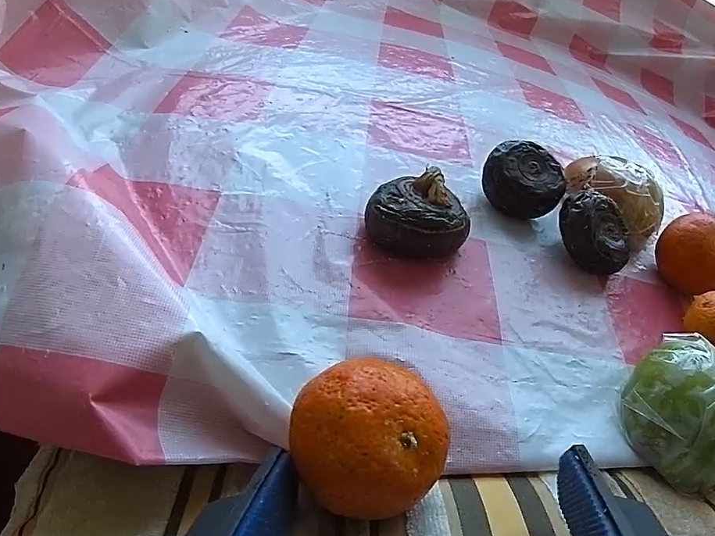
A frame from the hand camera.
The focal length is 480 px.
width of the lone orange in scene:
3.9 cm.
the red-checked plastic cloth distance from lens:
23.9 cm.
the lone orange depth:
10.7 cm.
